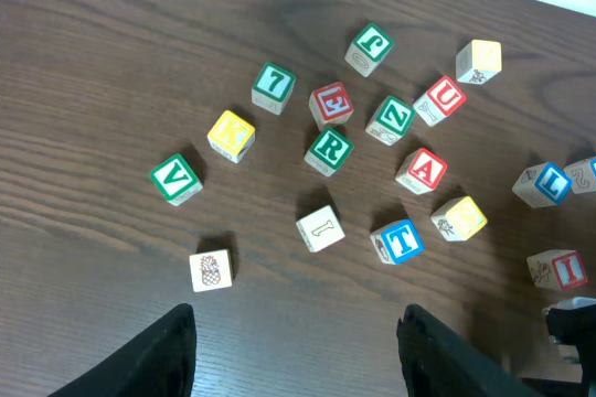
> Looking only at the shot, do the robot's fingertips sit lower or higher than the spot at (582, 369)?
The robot's fingertips are higher in the shot.
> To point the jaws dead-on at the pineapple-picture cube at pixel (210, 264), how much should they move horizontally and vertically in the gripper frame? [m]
The in-plane displacement from the gripper axis to the pineapple-picture cube at pixel (210, 264) amounts to 0.067 meters to the left and 0.101 meters down.
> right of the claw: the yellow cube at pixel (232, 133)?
no
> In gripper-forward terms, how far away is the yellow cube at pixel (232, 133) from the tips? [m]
To be level with the yellow cube at pixel (232, 133), the gripper must still advance 0.226 meters.
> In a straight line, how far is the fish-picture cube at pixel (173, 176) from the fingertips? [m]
The distance separating the fish-picture cube at pixel (173, 176) from the fingertips is 0.227 meters.
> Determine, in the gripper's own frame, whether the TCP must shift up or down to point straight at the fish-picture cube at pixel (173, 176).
In the gripper's own frame, pointing straight at the fish-picture cube at pixel (173, 176) requires the gripper to move down.
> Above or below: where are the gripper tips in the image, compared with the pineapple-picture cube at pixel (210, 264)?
In the image, the gripper tips are below the pineapple-picture cube at pixel (210, 264).
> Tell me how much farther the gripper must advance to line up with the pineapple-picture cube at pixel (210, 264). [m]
Only counting the approach direction, the pineapple-picture cube at pixel (210, 264) is forward of the fingertip plane by 0.164 meters.
